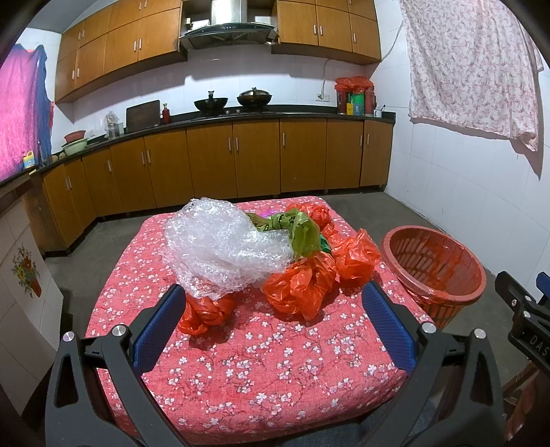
Query: Tell me the distance between the camera and the small orange bag at pixel x=206, y=311. Report lengths in cm. Answer in JSON.
Result: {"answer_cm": 20.7}
Query: Please report the distance between the lens and the green bag at pixel x=303, y=230. Report lengths in cm. Answer in JSON.
Result: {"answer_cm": 24.5}
Query: checking depth order, the bubble wrap at pixel x=223, y=248 or the table at pixel x=275, y=371 nearer the camera? Answer in JSON.
Result: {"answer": "table"}
